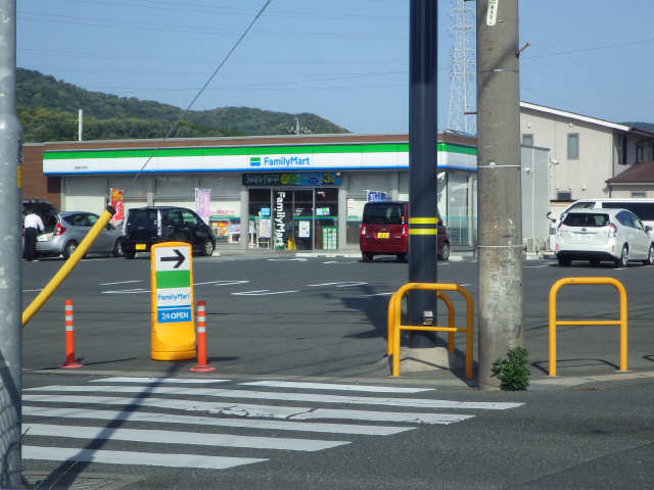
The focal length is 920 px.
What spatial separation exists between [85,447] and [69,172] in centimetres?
4366

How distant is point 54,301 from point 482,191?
12.8 m

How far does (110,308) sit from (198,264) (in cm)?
1364

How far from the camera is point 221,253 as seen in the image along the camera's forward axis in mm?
42344

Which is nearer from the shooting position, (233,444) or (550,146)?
(233,444)

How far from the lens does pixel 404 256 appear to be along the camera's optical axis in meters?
32.6

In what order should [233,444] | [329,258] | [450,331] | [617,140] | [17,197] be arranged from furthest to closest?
[617,140] → [329,258] → [450,331] → [233,444] → [17,197]

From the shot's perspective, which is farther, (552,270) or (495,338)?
(552,270)

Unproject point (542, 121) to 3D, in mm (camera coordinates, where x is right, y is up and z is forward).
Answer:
(13011, 7448, 55469)

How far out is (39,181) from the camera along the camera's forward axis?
49938 millimetres

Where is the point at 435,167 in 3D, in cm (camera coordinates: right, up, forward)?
(129, 91, 1085)

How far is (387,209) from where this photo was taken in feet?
105

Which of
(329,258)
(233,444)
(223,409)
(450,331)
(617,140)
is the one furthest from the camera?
(617,140)

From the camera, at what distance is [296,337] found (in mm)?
13398

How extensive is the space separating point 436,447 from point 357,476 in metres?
0.94

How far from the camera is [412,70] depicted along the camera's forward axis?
428 inches

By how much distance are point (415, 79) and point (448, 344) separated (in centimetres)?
327

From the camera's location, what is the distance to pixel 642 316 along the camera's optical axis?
15.2 meters

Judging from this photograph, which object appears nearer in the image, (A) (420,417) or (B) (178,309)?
(A) (420,417)

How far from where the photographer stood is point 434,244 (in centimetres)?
1096

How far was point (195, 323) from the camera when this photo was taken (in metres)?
15.0

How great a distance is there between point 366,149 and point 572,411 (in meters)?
36.1

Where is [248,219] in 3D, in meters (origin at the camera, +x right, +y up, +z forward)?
(-3.91, 1.25, 45.91)
